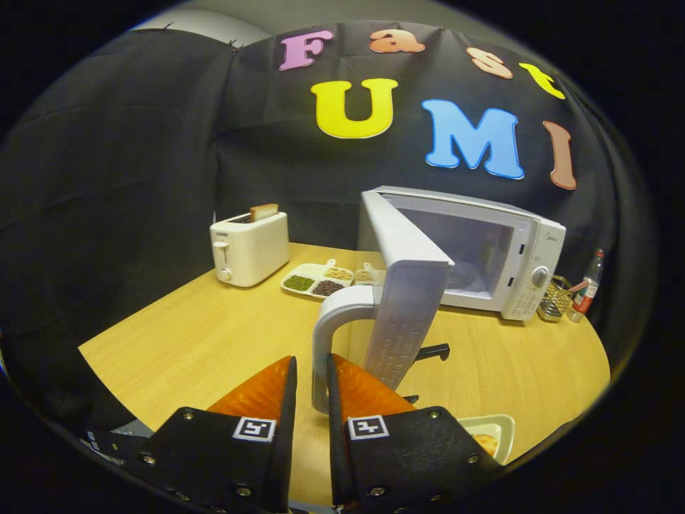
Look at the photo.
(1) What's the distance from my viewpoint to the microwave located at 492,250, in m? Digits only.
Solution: 0.44
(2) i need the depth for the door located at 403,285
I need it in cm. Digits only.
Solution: 11
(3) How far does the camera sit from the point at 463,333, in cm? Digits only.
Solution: 37
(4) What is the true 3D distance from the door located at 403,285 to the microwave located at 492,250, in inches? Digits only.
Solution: 18
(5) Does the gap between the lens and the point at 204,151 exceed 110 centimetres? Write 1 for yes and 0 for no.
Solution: 0
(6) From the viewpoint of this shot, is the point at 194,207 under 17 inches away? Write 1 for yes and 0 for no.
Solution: 0
